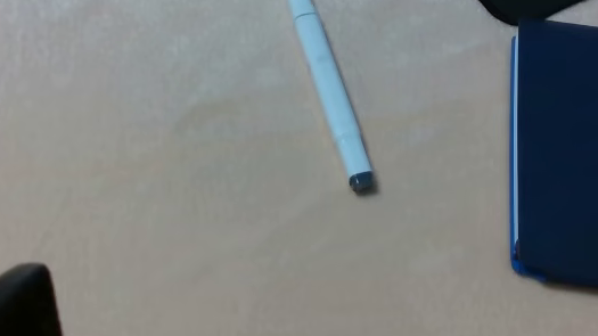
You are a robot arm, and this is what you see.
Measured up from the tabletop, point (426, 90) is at 0.0 centimeters.
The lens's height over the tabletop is 34.4 centimeters.
